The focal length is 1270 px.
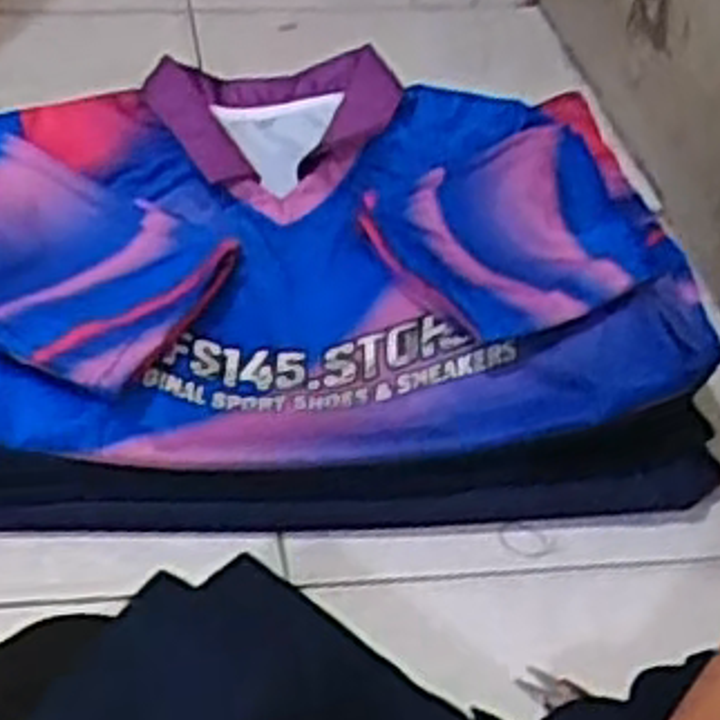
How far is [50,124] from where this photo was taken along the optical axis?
91.7 cm

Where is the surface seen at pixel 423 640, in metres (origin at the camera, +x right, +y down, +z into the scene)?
(0.039, 0.171, 0.773)

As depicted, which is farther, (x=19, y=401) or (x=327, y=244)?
(x=327, y=244)

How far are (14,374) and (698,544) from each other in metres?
0.458

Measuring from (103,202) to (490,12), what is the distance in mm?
656

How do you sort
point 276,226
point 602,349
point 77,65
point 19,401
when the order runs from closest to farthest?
1. point 19,401
2. point 602,349
3. point 276,226
4. point 77,65

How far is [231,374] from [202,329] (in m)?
0.038

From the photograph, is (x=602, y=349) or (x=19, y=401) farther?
(x=602, y=349)

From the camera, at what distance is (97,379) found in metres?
0.771

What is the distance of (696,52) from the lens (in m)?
1.117

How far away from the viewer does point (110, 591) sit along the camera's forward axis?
780mm

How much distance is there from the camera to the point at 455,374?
33.59 inches

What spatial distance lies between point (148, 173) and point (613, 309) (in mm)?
341

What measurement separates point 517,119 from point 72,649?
0.570 m

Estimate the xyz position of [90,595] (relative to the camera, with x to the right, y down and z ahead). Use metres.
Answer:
(-0.168, 0.147, 0.778)

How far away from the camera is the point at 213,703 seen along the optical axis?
0.551m

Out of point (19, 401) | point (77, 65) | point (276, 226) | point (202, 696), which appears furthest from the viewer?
point (77, 65)

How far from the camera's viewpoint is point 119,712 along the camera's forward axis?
557 millimetres

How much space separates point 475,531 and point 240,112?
373 mm

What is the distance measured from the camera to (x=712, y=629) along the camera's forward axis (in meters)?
0.800

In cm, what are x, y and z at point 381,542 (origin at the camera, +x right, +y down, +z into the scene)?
(1.4, 12.0, 83.6)

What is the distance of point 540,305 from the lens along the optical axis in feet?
2.747

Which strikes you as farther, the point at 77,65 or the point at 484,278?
the point at 77,65
